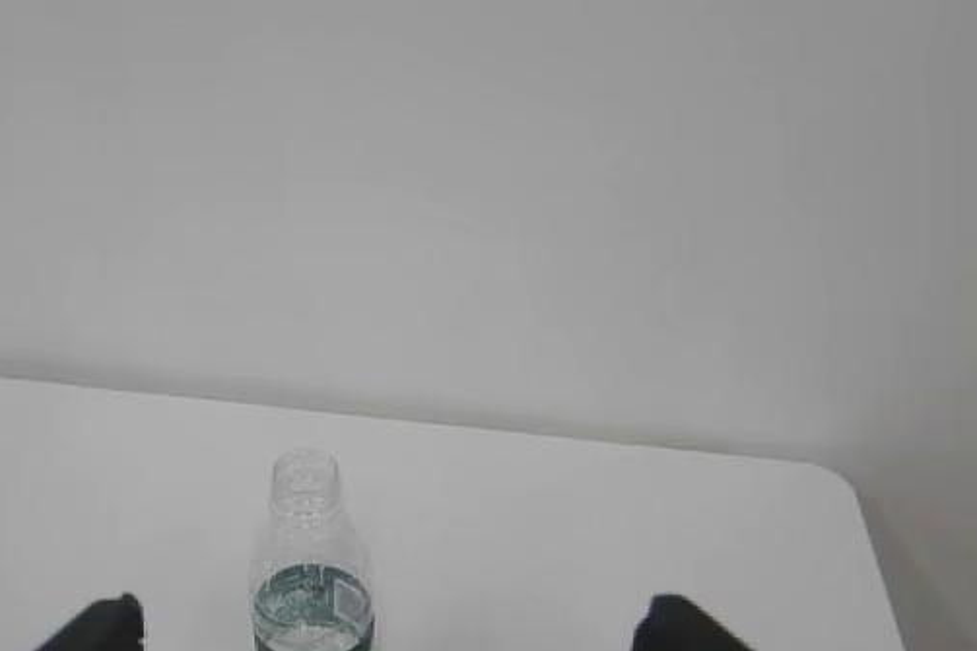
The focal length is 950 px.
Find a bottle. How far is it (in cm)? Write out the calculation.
Location: (311, 564)
Endpoints: (253, 600), (369, 590)
Span in the image = √((369 − 253)² + (600 − 590)²) = 116 px
Physical span ≈ 5.4 cm
Depth = focal length × physical span / span in the image = 950 × 5.4 / 116 = 44.2 cm
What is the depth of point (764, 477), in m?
0.660
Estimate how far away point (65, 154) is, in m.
0.598
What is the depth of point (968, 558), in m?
0.725
